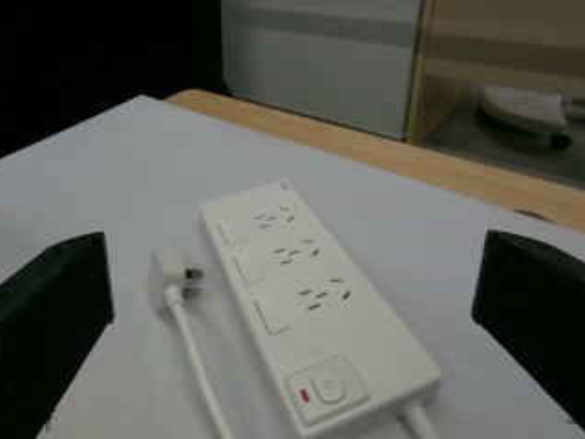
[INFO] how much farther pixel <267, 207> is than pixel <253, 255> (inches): 1.7
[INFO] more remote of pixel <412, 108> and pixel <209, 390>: pixel <412, 108>
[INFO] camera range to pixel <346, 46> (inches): 56.9
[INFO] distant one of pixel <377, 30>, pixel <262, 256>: pixel <377, 30>
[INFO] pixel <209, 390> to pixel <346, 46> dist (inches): 56.8
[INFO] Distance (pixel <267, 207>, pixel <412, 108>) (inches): 50.0
